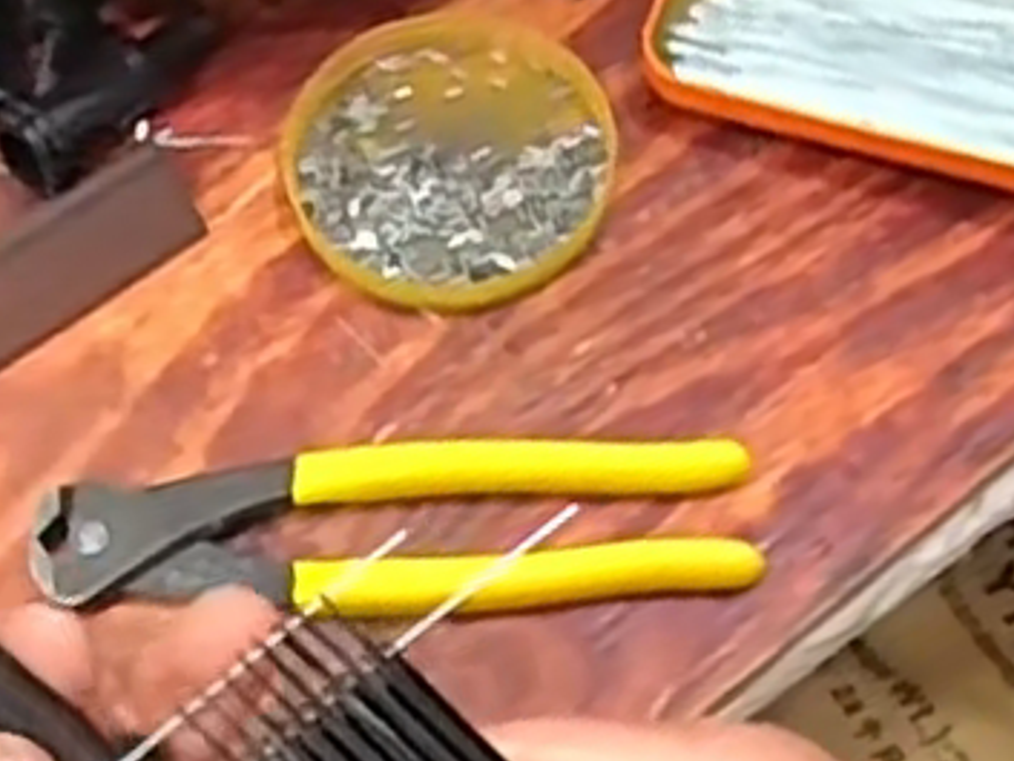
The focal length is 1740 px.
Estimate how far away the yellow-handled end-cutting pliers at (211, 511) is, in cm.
40.3
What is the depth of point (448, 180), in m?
0.442
